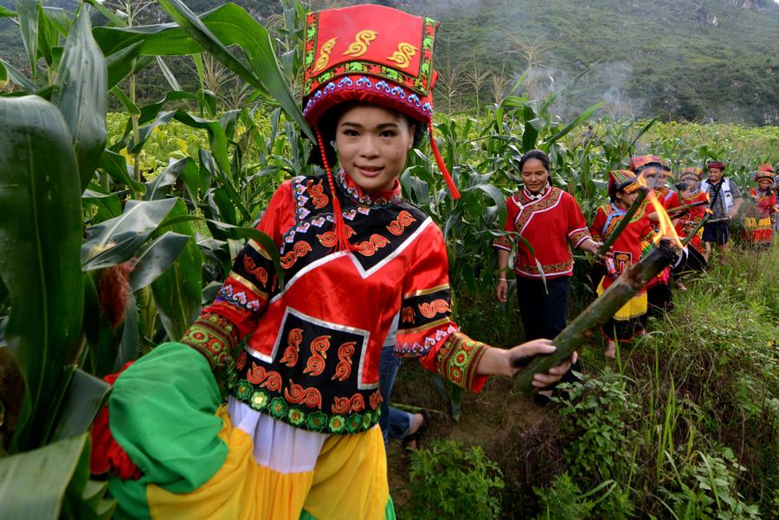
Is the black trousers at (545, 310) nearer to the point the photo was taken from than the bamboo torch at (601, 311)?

No.

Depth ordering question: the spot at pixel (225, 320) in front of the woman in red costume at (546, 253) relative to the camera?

Yes.

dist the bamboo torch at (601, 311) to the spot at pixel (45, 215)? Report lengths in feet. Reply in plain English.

The distance is about 3.6ft.

